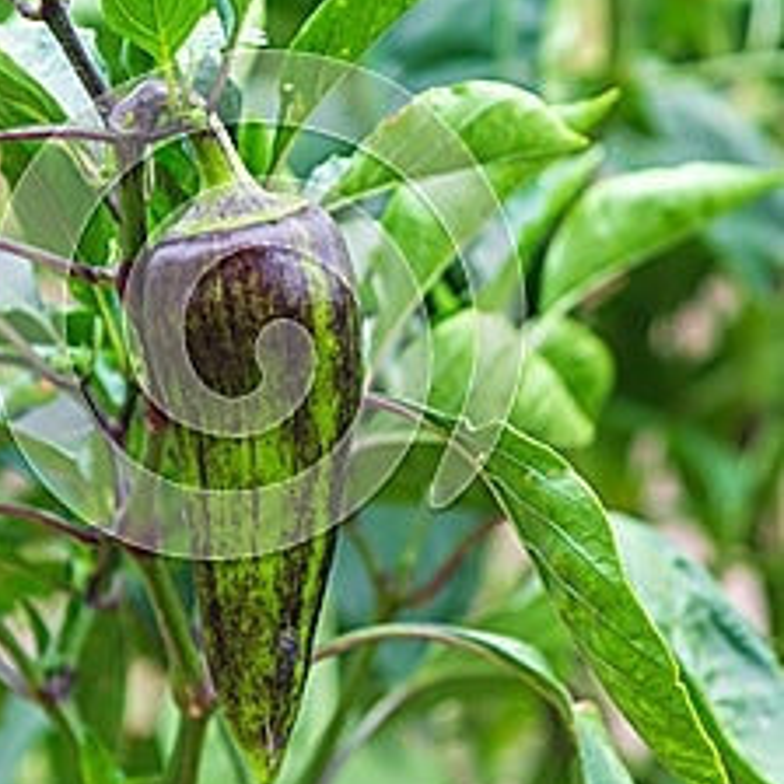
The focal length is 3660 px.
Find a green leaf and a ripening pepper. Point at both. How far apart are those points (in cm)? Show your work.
Green leaf: at (603, 607), depth: about 67.5 cm
Ripening pepper: at (253, 421), depth: about 65.4 cm
Difference in the image plane: about 7.3 cm
Depth difference = 67.5 - 65.4 = 2.1 cm
Distance = sqrt(difference in the image plane^2 + depth difference^2) = sqrt(7.3^2 + 2.1^2) = 7.6 cm
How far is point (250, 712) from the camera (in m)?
0.671
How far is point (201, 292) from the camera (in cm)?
64.9
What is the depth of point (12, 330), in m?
0.754
